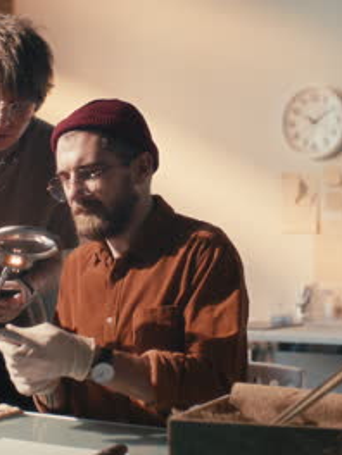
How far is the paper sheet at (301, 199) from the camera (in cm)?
437.5
